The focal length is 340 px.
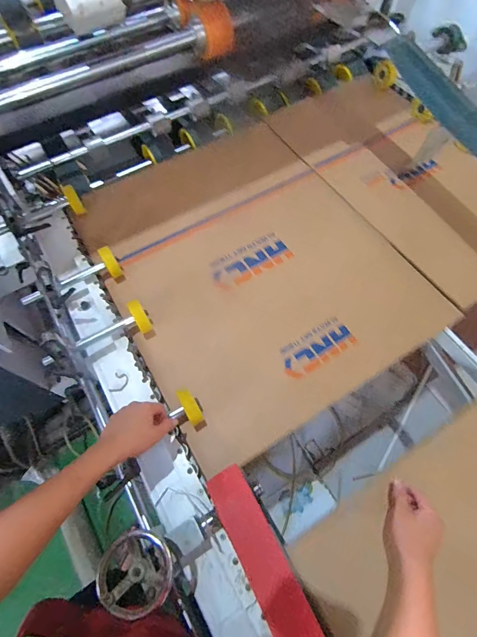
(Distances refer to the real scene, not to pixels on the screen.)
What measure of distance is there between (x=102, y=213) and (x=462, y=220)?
3.449ft

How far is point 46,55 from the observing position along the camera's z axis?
3.347ft

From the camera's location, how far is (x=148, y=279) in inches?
34.56

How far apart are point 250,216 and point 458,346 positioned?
64.0 cm

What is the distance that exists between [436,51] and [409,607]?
2.08m

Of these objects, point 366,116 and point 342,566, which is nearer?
point 342,566

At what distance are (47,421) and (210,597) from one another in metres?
1.14

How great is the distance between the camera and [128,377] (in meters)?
0.75

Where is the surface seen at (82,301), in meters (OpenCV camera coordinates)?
(-0.393, -0.043, 0.864)

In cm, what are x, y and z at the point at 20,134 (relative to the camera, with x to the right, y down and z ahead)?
(-66.5, -56.3, 105.0)

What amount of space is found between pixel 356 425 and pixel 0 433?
1462 mm

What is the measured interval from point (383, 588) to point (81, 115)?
1.47 m

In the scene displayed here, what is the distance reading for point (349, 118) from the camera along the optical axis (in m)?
1.17

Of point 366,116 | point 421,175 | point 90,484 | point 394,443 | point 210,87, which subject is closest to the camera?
point 90,484

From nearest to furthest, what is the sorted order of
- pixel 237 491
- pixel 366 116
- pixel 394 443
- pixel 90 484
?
pixel 90 484, pixel 237 491, pixel 366 116, pixel 394 443

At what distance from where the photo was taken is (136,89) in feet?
3.84

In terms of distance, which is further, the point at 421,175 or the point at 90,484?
the point at 421,175

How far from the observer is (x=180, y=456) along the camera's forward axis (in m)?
0.66

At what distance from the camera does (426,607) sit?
1.423 ft

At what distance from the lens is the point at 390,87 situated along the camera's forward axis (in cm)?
121.1

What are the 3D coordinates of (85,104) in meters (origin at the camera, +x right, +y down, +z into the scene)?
(-0.500, -0.698, 1.118)

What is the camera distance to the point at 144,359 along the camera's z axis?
77.8 cm

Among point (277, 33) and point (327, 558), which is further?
point (277, 33)
